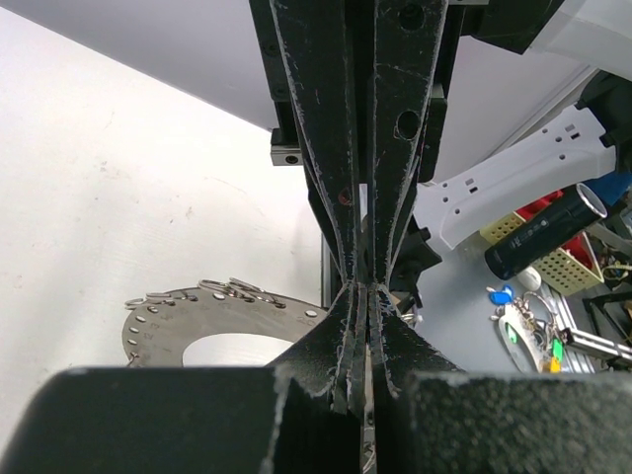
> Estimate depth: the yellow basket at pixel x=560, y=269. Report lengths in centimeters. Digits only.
84.7
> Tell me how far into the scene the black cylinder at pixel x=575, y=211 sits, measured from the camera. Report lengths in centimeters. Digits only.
67.7
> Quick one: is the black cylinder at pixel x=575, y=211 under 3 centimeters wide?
no
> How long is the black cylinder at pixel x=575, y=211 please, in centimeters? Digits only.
21.0
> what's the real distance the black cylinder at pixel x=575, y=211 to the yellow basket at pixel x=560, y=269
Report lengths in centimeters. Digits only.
20.5
